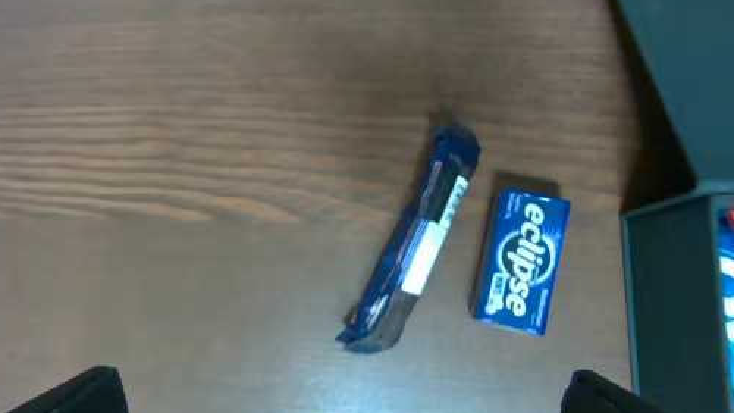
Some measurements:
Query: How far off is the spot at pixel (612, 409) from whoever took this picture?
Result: 7.9 cm
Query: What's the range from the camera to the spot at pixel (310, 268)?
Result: 30.2 cm
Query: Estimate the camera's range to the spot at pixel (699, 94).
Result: 24.1 cm
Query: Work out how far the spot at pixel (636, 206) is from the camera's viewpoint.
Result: 28.9 cm
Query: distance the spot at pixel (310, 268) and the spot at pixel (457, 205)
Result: 9.9 cm
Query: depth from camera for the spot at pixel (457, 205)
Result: 27.9 cm
